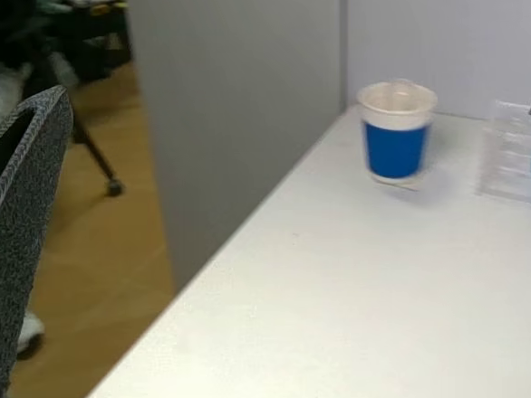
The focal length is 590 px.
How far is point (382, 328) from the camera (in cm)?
45.6
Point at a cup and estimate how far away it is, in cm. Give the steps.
Pixel: (398, 103)
Opposite edges: (394, 81), (409, 181)
Apparent size = sqrt((409 - 394)**2 + (181 - 81)**2) = 101 px
Real size ~ 11.2 cm
Depth = focal length * real size / apparent size = 590 * 11.2 / 101 = 65.4 cm
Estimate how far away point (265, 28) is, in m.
0.897
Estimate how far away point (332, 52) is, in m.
0.854
